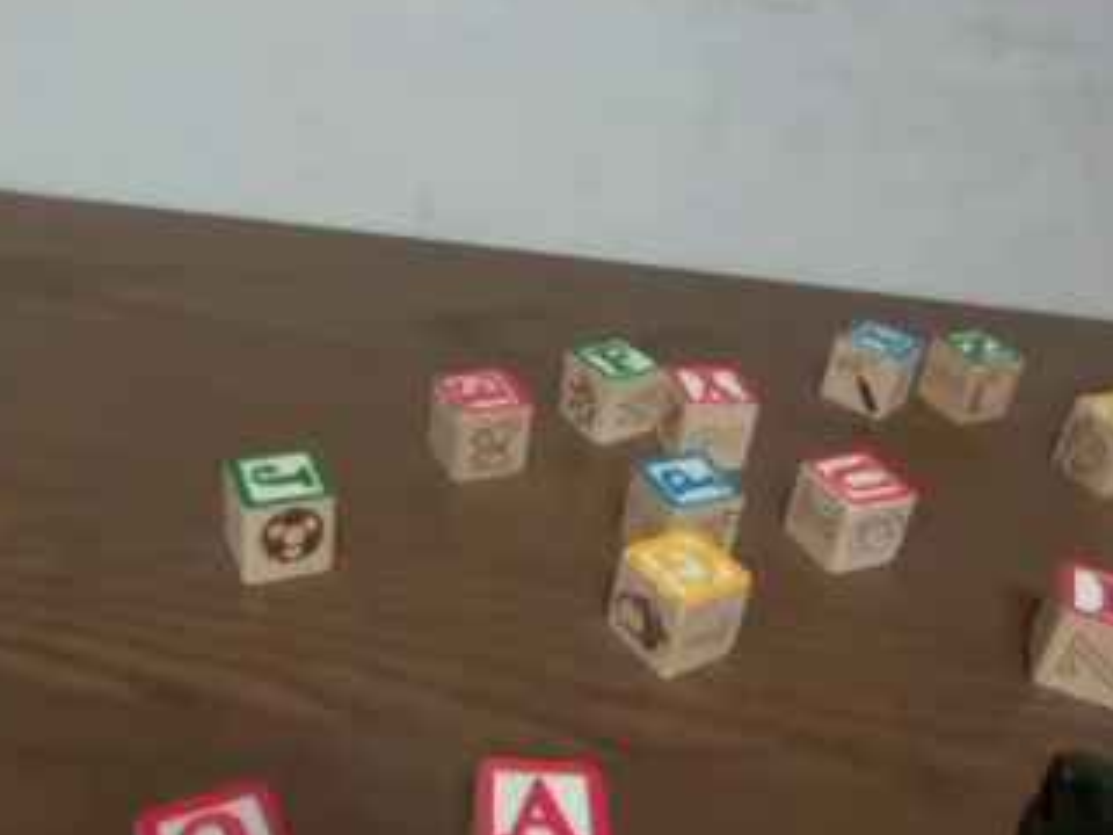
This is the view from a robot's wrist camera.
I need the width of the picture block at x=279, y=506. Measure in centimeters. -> 3.5
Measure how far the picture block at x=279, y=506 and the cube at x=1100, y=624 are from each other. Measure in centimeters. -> 25.6
